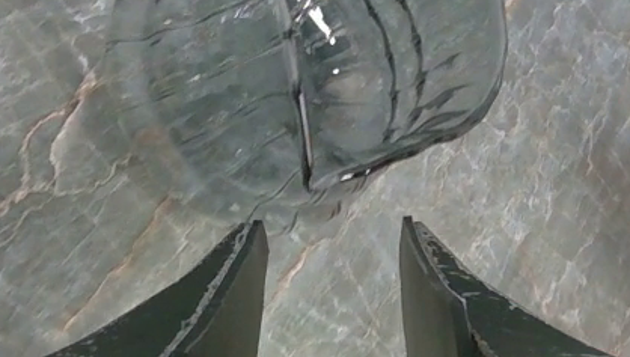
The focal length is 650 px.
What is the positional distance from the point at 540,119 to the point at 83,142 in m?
0.230

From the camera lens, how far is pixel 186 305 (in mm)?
97

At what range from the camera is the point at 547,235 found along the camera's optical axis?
32.7 centimetres

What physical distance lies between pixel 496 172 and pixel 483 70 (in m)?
0.141

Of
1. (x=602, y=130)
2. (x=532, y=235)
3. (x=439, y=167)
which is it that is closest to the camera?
(x=439, y=167)

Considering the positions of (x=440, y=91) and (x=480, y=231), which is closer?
(x=440, y=91)

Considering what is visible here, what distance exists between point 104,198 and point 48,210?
0.017 m

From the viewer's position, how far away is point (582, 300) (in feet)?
1.097

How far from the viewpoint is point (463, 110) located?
176mm

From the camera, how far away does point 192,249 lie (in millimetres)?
228

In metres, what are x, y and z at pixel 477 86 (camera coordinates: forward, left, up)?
(0.180, -0.045, 0.026)

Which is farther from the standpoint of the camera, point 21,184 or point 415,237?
point 21,184

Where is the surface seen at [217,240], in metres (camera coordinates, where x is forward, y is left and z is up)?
(0.233, 0.034, -0.022)

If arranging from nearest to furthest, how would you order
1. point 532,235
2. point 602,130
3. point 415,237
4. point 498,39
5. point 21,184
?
point 415,237 < point 498,39 < point 21,184 < point 532,235 < point 602,130

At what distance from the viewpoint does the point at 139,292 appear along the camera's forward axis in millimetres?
216

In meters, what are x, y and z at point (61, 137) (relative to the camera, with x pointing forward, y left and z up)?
(0.209, 0.080, 0.013)

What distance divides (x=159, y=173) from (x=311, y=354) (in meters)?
0.088

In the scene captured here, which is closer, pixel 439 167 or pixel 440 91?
pixel 440 91

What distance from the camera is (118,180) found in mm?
217

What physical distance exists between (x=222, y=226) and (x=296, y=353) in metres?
0.055

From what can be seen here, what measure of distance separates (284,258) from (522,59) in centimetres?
17.6

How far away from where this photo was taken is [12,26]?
206mm

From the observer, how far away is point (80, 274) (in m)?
0.207
